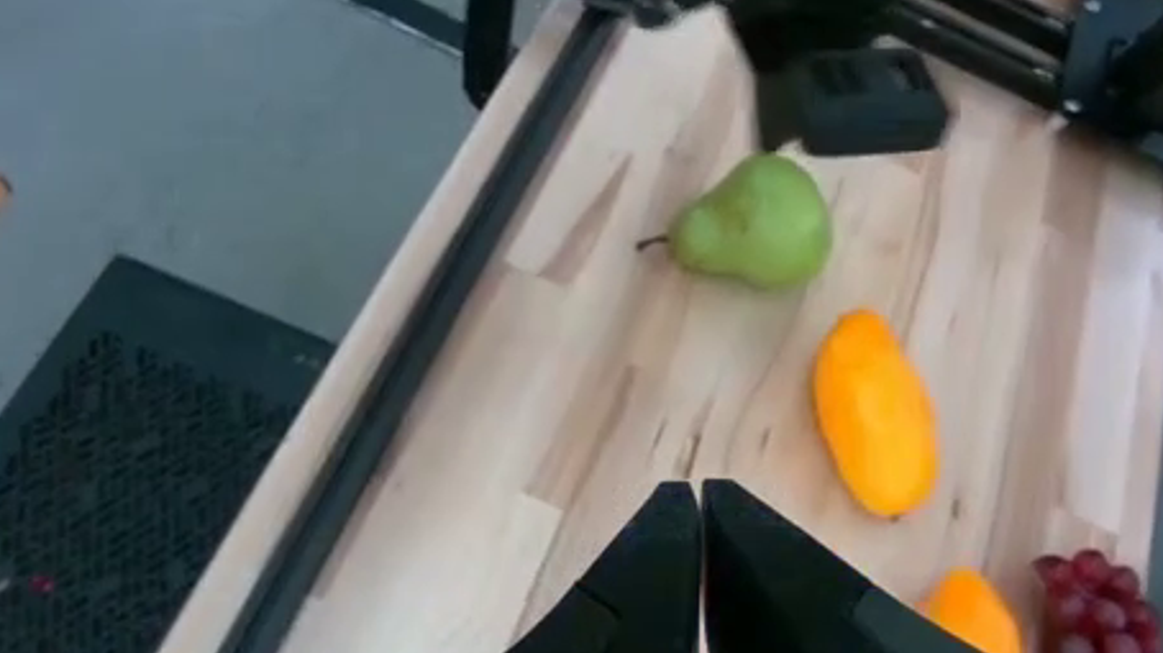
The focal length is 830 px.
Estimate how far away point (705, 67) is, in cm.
55.1
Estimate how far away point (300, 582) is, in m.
0.376
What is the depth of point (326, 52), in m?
1.468
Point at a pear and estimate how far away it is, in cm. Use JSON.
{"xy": [751, 234], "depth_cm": 45.0}
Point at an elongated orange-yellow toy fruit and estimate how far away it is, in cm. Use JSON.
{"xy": [877, 418], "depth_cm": 43.3}
